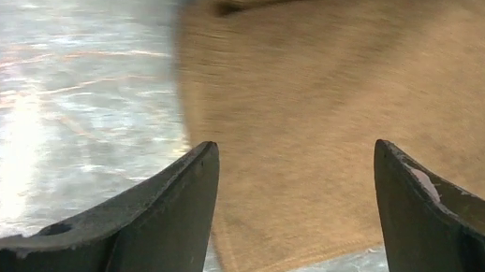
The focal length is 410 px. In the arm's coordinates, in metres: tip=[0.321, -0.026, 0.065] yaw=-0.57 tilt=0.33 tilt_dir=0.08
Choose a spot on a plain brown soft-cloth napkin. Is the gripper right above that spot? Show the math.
Plain brown soft-cloth napkin: pixel (335, 61)
Where the gripper would land: (262, 64)
Gap right in the picture ≈ 0.035 m
Gap up in the picture ≈ -0.003 m
Picture right, in the arm's axes = (cos(yaw), sin(yaw)) = (cos(-0.57), sin(-0.57)) = (0.842, -0.540)
Picture up, in the arm's axes = (-sin(yaw), cos(yaw)) = (0.540, 0.842)
Move = gap right × picture right + gap up × picture up = 0.035 × (0.842, -0.540) + (-0.003) × (0.540, 0.842) = (0.028, -0.021) m
Goal = tip + move = (0.321, -0.026) + (0.028, -0.021) = (0.349, -0.047) m
Distance to move = √(0.028² + (-0.021)²) = 0.035 m
Lined up (within 0.02 m)? 0.035 ≥ 0.02, so no
